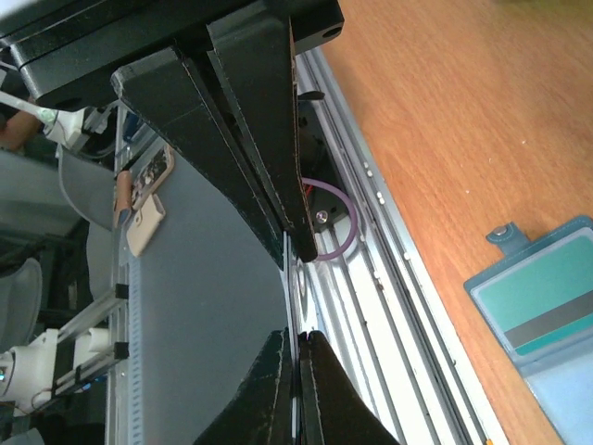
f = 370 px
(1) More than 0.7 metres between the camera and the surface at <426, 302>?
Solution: no
